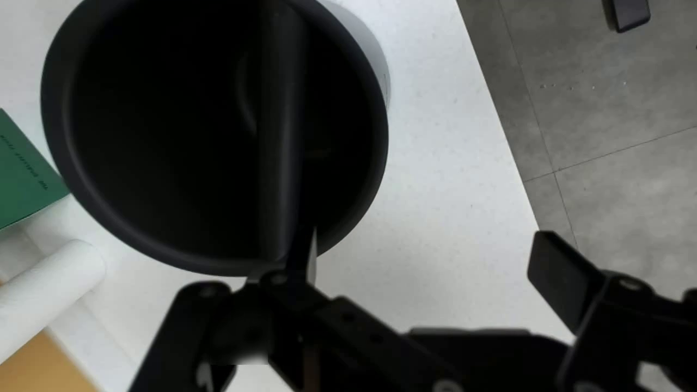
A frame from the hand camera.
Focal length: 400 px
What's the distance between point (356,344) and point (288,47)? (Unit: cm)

Around 15.8 cm.

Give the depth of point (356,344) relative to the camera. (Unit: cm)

Around 8.2 cm.

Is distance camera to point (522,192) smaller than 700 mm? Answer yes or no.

Yes.

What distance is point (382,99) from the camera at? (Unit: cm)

Around 21.2 cm.

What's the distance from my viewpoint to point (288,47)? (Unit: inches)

Around 7.7 in.

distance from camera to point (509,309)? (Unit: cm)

Around 42.1 cm.

